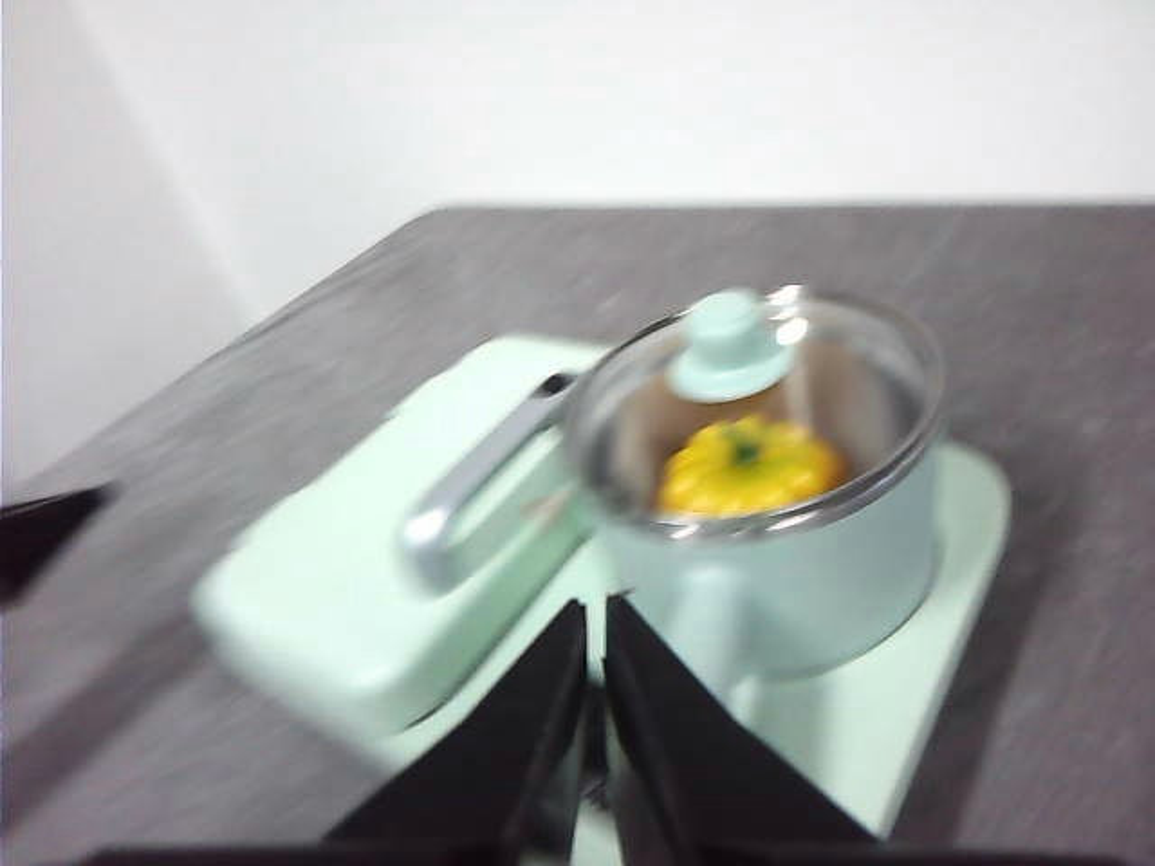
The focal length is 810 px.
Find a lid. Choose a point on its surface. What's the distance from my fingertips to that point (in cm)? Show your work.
Where the fingertips would meet: at (598, 625), depth ≈ 12.3 cm
Lid: at (840, 365), depth ≈ 36.6 cm
Forward = object depth - fingertip depth = 36.6 - 12.3 = 24.3 cm
Right of the fingertips ≈ 11.1 cm
Down from the fingertips ≈ -5.9 cm
Straight-line distance = sqrt(forward^2 + right^2 + down^2) = sqrt(24.3^2 + 11.1^2 + (-5.9)^2) = 27.4 cm
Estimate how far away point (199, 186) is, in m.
1.416
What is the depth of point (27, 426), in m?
1.329
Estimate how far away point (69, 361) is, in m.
1.360
